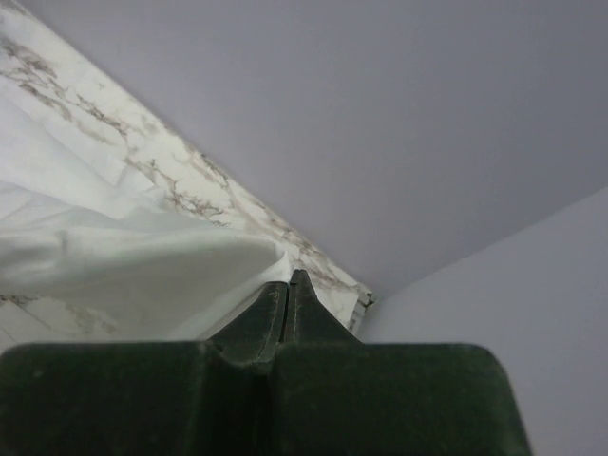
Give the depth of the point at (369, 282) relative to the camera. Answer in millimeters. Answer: 771 mm.
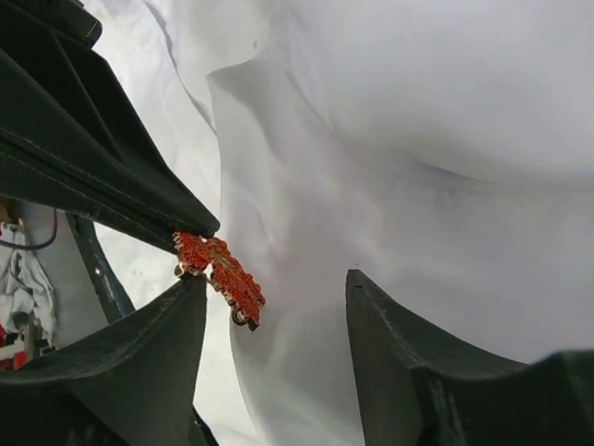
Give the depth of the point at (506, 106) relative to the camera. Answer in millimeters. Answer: 127 mm.
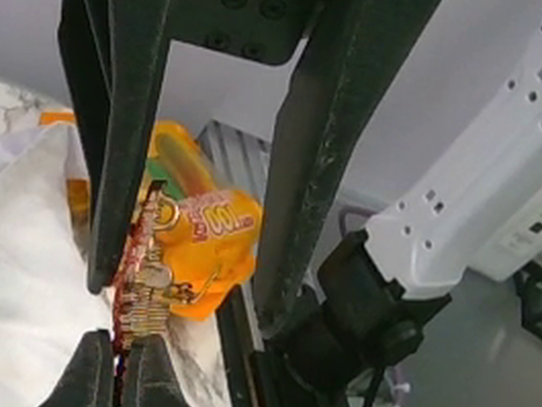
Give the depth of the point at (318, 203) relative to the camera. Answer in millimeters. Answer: 163 mm.
